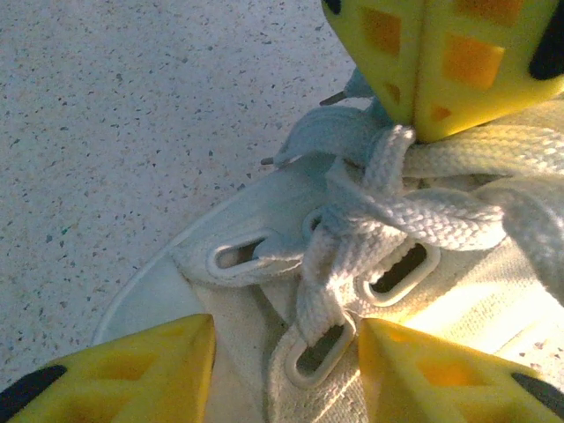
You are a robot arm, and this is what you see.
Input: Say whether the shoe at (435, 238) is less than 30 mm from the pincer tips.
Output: No.
